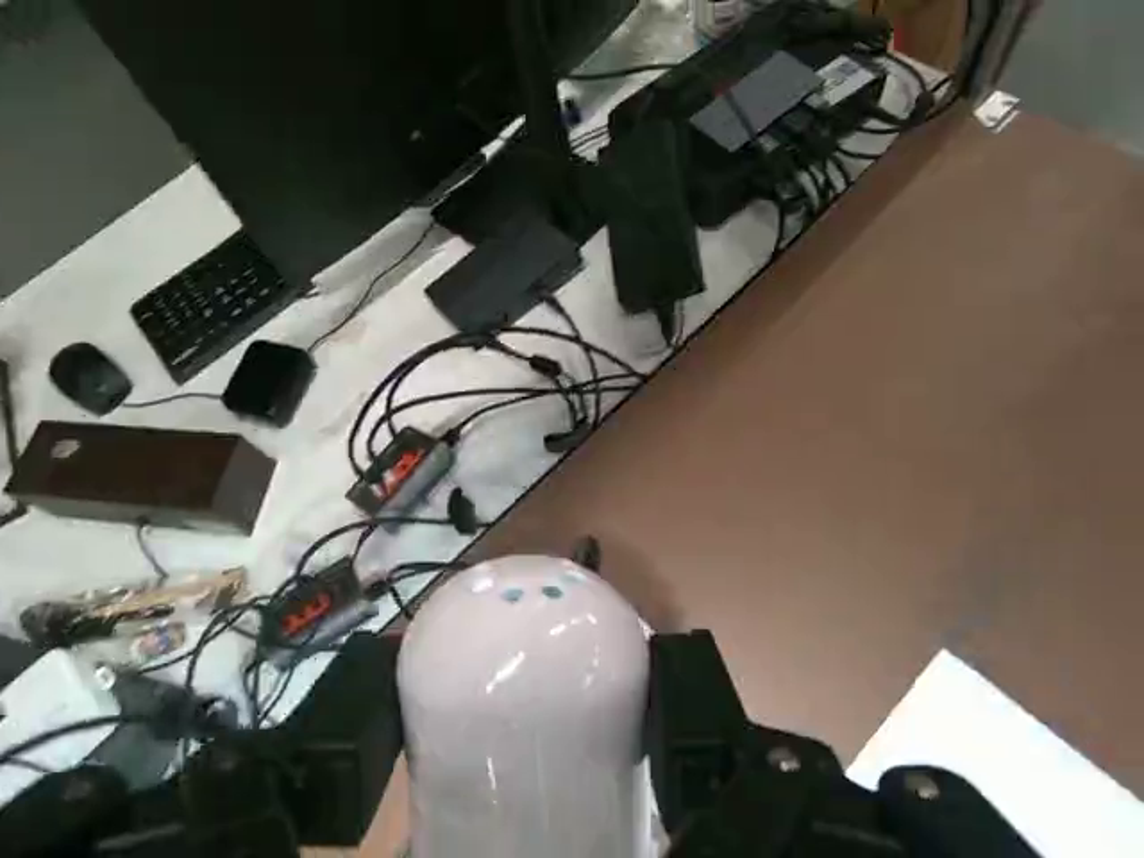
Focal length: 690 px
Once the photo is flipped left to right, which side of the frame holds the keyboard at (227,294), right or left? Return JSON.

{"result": "right"}

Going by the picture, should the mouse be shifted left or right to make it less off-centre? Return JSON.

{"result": "right"}

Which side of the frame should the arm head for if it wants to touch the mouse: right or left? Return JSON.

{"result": "left"}

